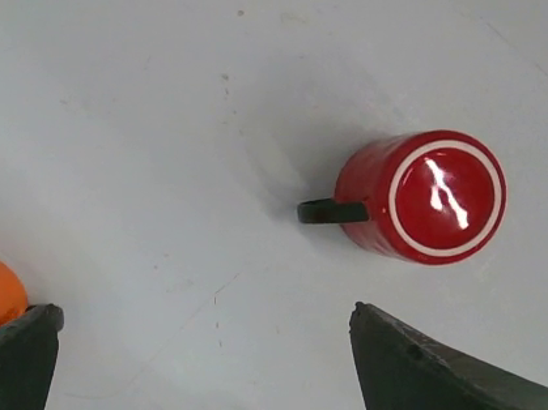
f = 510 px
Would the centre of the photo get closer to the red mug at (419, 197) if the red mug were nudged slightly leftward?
yes
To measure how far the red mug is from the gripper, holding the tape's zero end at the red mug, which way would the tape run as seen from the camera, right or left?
left
